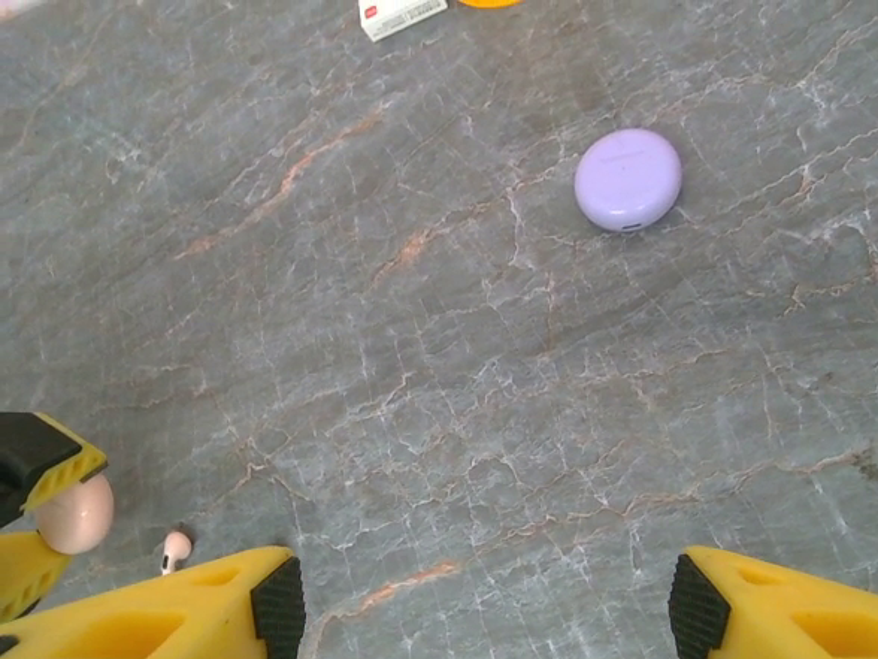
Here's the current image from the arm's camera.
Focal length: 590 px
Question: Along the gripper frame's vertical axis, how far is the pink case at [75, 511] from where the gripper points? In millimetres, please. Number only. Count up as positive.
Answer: -128

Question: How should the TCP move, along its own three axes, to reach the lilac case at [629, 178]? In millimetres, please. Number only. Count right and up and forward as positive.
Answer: (66, 28, 205)

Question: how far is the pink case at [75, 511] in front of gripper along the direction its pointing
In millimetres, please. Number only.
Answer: 160

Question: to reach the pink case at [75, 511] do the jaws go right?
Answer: Nope

